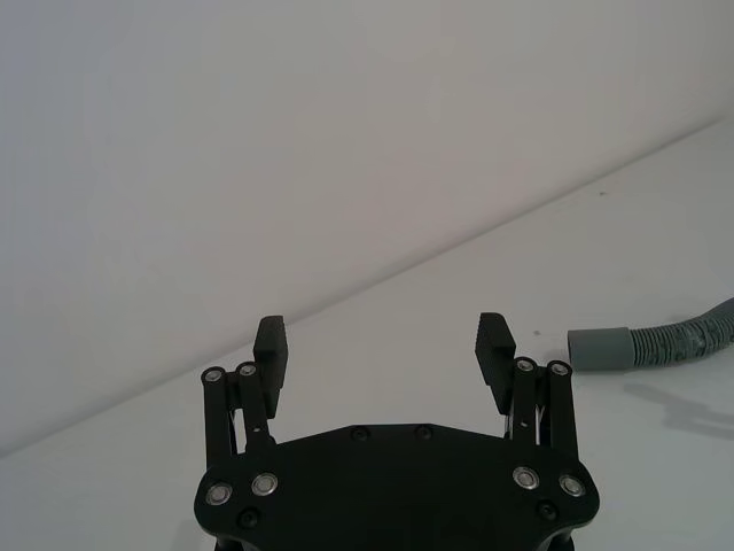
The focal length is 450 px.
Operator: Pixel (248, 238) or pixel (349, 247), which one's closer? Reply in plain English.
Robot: Pixel (248, 238) is nearer the lens.
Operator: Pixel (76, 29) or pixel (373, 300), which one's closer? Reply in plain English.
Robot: Pixel (76, 29) is nearer the lens.
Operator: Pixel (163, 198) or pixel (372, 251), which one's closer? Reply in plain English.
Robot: Pixel (163, 198) is nearer the lens.
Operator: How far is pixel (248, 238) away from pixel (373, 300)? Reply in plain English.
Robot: About 12.1 cm.
